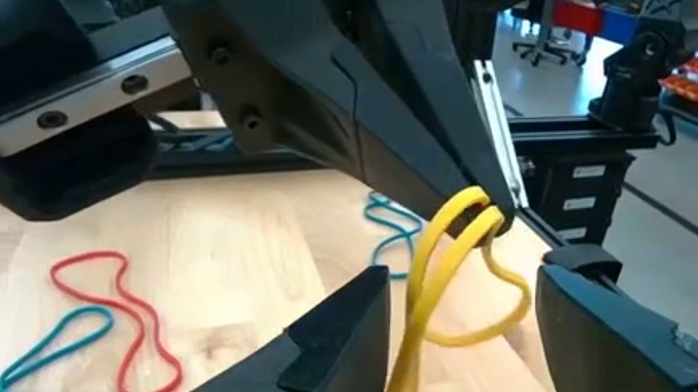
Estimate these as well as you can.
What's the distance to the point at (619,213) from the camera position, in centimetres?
That's 215.4 centimetres.

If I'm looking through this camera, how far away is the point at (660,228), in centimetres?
The depth is 204.9 centimetres.

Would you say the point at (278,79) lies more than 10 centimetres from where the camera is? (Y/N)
Y

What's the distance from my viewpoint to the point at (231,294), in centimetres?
Estimated at 33.9 centimetres.

